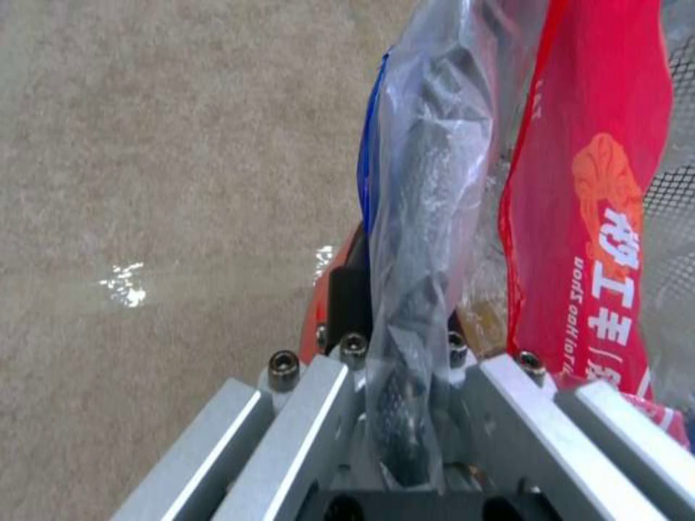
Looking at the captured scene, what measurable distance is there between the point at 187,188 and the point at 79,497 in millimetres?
281

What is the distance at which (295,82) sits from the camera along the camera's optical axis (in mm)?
589

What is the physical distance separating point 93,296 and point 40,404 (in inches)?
3.64

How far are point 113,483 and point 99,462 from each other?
21 millimetres

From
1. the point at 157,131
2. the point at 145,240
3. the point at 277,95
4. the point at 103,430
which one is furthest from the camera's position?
the point at 277,95

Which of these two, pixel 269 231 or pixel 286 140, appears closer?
pixel 269 231

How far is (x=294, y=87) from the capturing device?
1.920 feet

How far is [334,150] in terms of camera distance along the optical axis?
0.552 m

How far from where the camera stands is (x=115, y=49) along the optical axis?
53.1 cm

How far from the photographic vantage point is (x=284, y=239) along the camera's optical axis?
47.6cm

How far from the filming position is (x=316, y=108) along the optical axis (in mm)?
577

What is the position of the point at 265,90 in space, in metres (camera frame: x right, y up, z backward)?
(-0.129, 0.204, -0.568)

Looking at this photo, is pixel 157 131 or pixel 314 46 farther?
pixel 314 46

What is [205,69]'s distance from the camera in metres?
0.557

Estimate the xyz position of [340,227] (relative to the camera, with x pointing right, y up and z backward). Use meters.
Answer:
(-0.007, 0.034, -0.502)

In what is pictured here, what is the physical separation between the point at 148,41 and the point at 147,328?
36.3 cm

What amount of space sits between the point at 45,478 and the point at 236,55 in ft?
1.609

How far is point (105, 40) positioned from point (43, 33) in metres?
0.077

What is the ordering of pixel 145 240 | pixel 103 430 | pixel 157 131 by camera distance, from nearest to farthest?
pixel 103 430 → pixel 145 240 → pixel 157 131

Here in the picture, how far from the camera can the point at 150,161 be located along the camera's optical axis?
0.474 m

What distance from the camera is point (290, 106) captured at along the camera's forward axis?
56.7 centimetres

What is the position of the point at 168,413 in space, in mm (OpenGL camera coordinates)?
(-187, -122, -370)

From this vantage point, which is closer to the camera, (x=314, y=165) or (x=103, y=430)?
(x=103, y=430)
